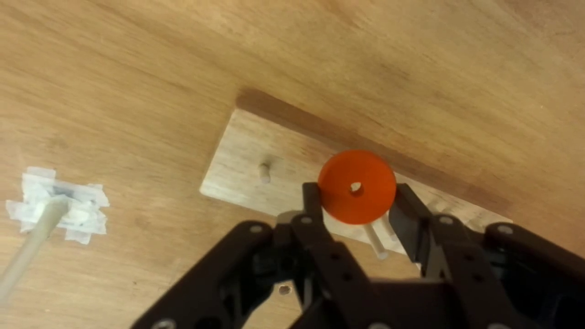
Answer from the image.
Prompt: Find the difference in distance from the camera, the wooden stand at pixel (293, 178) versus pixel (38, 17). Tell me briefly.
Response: Close to 58 mm.

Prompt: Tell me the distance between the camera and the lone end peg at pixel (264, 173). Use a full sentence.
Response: The lone end peg at pixel (264, 173) sits about 189 mm away.

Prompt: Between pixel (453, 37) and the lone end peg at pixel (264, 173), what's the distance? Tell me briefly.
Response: Roughly 125 mm in a straight line.

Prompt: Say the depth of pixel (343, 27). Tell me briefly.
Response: That's 165 mm.

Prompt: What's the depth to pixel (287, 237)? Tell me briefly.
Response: It's roughly 123 mm from the lens.

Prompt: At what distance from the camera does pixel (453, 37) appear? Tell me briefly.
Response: Roughly 178 mm from the viewpoint.

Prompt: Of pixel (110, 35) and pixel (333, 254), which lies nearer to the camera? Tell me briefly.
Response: Going with pixel (333, 254).

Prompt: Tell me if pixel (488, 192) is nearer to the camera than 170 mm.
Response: no

